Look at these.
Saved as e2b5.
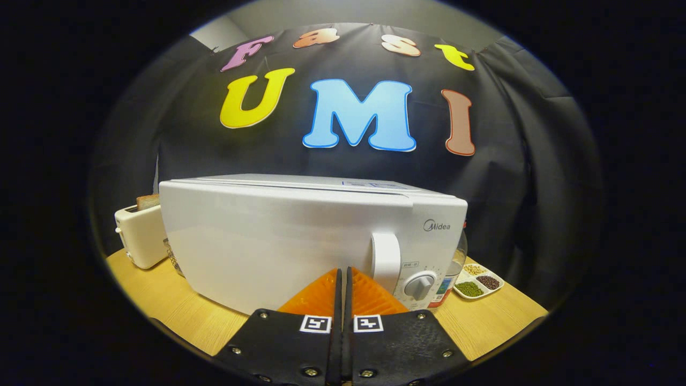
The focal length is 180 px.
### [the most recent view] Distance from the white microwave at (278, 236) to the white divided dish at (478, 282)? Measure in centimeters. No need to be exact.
42 centimeters

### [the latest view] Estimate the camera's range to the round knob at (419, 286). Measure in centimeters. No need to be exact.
15 centimeters

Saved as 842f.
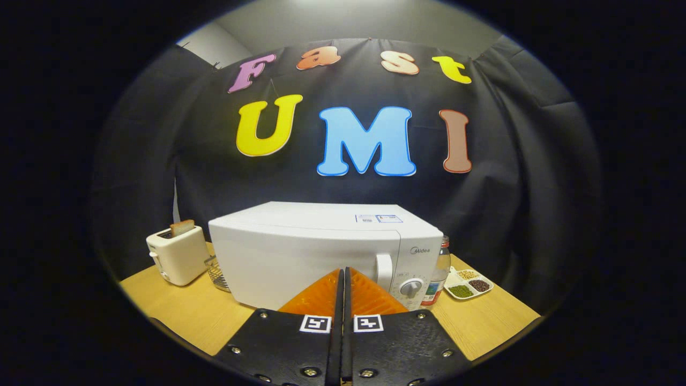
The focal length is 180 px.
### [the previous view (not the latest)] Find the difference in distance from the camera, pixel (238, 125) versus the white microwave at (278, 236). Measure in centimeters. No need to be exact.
34 centimeters

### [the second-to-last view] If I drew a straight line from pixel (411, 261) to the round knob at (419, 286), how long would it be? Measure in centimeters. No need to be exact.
4 centimeters

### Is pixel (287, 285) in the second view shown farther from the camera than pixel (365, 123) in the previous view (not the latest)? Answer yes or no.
No

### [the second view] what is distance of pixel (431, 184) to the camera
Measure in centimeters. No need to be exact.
57 centimeters

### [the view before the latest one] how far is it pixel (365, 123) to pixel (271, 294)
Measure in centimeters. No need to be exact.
52 centimeters

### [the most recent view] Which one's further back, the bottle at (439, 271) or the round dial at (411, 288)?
The bottle

